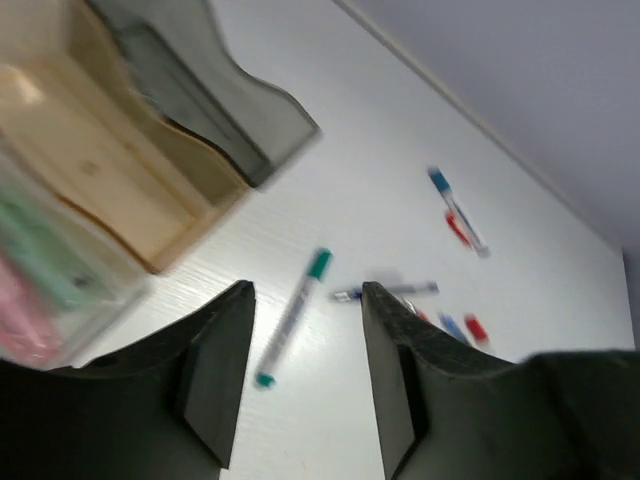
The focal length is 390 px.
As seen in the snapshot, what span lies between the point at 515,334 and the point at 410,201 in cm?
21.8

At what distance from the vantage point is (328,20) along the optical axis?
1.404 ft

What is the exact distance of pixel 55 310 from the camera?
0.220m

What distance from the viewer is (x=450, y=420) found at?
0.053 metres

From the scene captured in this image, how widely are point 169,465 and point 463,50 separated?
56.0 cm

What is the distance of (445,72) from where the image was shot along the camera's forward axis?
1.753ft

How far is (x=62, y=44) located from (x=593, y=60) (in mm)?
558

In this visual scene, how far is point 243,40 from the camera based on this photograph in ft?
1.156

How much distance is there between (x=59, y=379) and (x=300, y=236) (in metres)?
0.291

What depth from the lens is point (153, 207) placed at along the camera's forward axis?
268 mm

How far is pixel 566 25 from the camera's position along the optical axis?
1.469 feet

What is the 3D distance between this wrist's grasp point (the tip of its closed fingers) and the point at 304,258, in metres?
0.180

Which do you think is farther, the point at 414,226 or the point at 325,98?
the point at 414,226

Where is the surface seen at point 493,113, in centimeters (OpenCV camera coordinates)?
(25.3, -19.6, 57.6)

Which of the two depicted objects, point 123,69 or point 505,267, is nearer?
point 123,69

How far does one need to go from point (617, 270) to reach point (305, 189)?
0.689m

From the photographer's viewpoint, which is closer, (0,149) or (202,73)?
(0,149)

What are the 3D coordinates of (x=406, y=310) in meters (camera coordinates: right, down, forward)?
(0.024, 0.018, 0.110)

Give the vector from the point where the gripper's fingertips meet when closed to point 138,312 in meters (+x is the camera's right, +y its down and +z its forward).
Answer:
(-0.111, 0.026, 0.096)

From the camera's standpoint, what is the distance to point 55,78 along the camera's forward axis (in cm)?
25.1

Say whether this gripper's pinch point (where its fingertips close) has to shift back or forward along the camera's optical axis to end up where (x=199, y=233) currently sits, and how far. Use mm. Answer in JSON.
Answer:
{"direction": "forward", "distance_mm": 110}

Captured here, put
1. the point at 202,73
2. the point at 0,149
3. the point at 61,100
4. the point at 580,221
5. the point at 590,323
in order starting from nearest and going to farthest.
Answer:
the point at 0,149 → the point at 61,100 → the point at 202,73 → the point at 590,323 → the point at 580,221

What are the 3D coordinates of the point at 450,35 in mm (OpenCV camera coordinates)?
(161, -264, 488)

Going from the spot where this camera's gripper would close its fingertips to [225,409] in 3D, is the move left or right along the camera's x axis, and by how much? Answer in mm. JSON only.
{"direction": "left", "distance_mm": 21}

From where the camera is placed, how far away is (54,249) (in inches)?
8.92

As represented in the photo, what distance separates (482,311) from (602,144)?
1.160 ft

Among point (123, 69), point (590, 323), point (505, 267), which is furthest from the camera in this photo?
point (590, 323)
